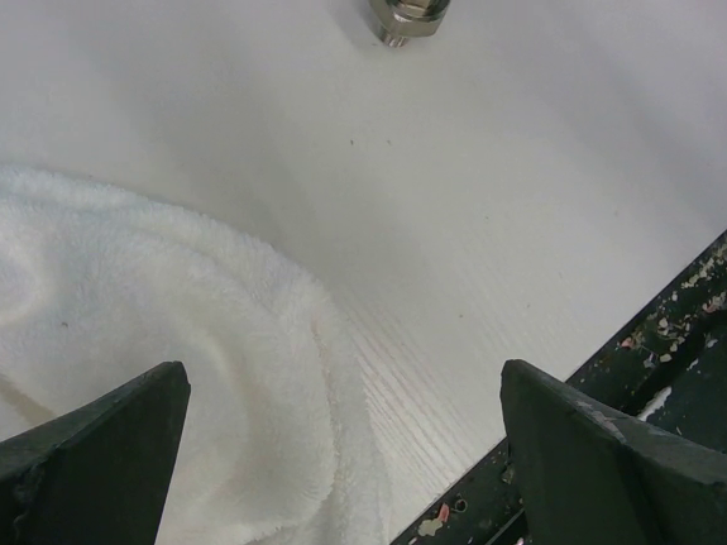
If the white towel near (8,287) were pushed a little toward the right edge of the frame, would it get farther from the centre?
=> no
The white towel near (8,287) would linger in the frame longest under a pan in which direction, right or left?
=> left
